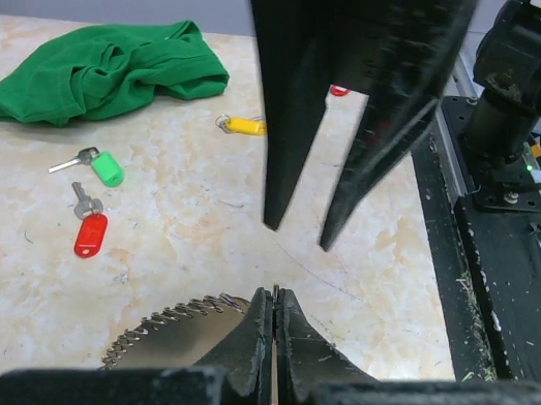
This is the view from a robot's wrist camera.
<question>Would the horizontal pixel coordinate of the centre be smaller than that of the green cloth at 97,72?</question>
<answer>No</answer>
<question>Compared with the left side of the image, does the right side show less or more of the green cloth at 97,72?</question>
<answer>Less</answer>
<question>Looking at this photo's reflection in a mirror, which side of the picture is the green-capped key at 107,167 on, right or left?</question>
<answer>Right</answer>
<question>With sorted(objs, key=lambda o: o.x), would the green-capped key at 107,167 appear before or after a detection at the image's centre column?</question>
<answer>Before</answer>
